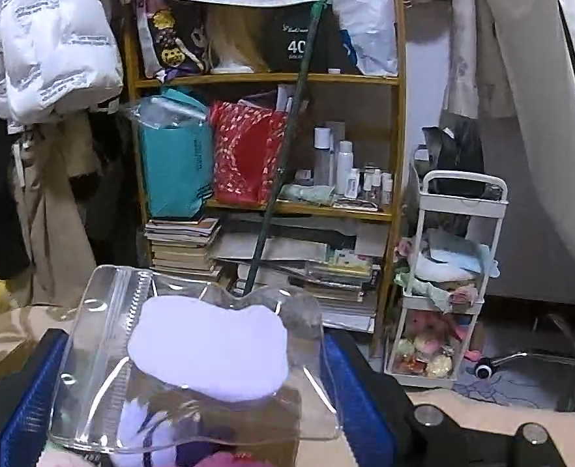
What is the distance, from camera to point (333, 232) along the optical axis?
3.610 ft

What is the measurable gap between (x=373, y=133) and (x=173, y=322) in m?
1.10

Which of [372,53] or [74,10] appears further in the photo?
[372,53]

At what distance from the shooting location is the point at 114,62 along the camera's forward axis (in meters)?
0.73

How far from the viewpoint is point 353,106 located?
3.636 feet

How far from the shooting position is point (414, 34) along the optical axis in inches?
40.80

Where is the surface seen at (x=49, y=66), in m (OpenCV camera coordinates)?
(-0.449, -0.336, 0.638)

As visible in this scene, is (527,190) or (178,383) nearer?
(178,383)

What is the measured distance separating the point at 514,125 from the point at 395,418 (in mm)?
1187

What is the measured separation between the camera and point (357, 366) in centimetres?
9.6

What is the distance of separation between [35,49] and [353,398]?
847 mm

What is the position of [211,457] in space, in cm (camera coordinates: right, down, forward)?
(-4.4, 15.1, 23.7)

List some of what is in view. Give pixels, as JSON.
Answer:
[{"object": "clear zip pouch", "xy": [199, 356]}]

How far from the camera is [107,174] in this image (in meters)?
1.11

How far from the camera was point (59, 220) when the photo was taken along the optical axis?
1002 millimetres

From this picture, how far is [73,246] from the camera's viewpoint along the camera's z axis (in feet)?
3.39

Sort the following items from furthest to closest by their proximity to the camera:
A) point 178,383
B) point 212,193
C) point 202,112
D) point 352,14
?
point 212,193, point 202,112, point 352,14, point 178,383

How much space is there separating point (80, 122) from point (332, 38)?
711 mm
